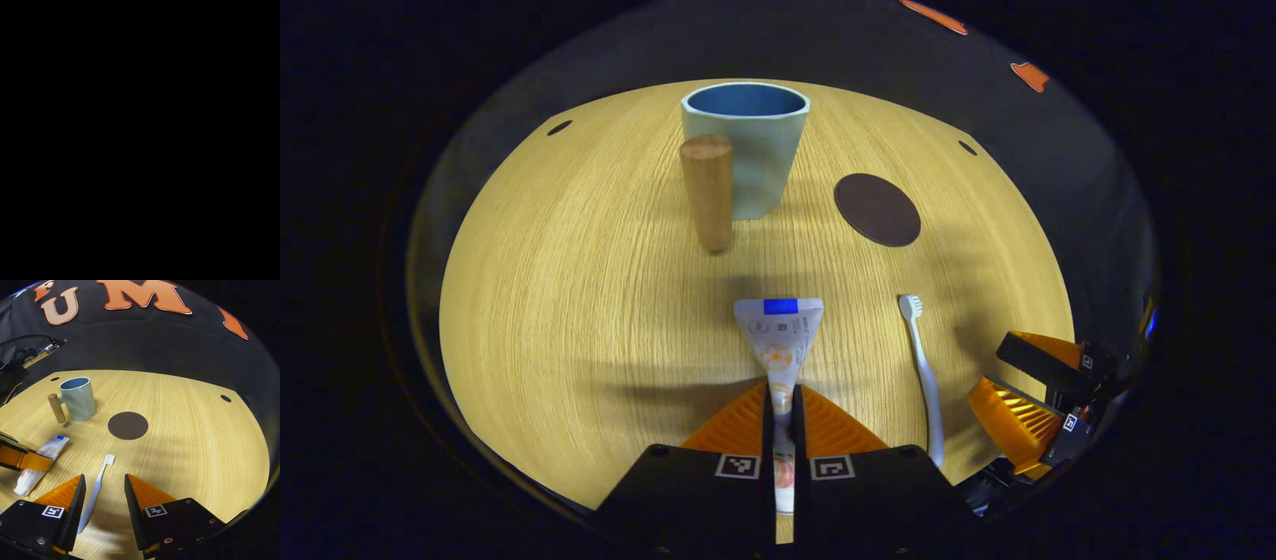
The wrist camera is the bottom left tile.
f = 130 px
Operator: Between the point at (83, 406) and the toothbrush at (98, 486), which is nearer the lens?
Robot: toothbrush at (98, 486)
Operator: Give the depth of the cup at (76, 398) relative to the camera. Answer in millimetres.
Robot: 253
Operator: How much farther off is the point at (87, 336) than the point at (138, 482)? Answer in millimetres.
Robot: 338
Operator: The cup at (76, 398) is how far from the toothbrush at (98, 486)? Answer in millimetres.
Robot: 214
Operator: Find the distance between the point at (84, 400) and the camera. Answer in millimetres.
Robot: 267
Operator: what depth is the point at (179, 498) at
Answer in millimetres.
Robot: 170
